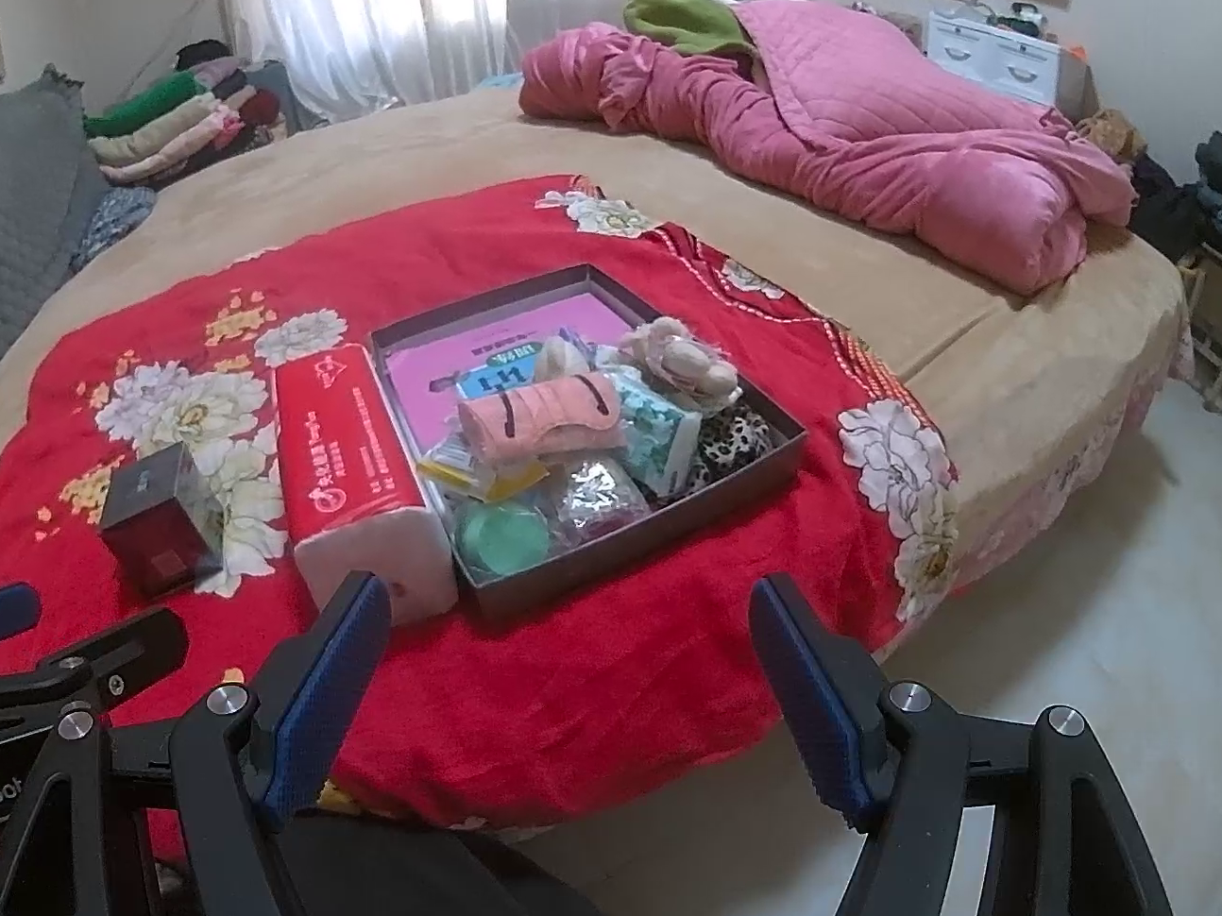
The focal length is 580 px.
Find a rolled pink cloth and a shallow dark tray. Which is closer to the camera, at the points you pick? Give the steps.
Rolled pink cloth: at (540, 420), depth ≈ 30.7 cm
Shallow dark tray: at (786, 439), depth ≈ 36.9 cm
Comparison: 30.7 < 36.9
Closer to the camera: rolled pink cloth
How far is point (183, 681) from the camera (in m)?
0.265
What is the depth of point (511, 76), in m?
2.156
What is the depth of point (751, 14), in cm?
98.0
